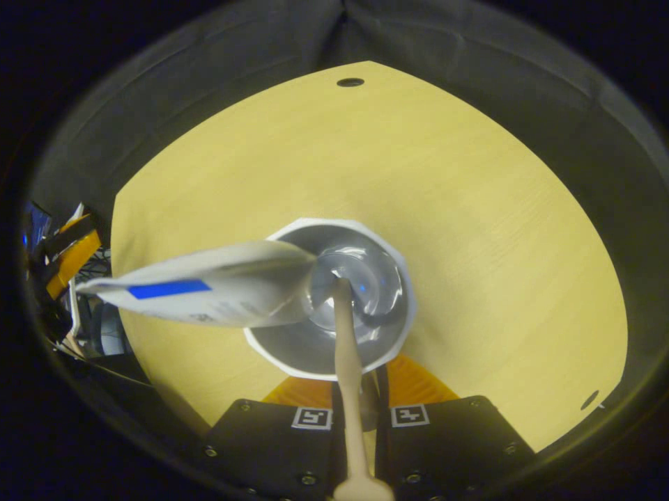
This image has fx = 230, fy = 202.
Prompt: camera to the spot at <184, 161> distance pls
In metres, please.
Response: About 0.318 metres.

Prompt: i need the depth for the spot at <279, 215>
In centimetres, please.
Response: About 25.1 centimetres.

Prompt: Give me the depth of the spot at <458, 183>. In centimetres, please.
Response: About 23.4 centimetres.

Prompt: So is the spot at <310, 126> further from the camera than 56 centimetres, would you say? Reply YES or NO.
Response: NO.

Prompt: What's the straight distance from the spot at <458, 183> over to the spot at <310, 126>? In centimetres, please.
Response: About 22.2 centimetres.

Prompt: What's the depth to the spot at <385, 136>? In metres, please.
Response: About 0.270 metres.

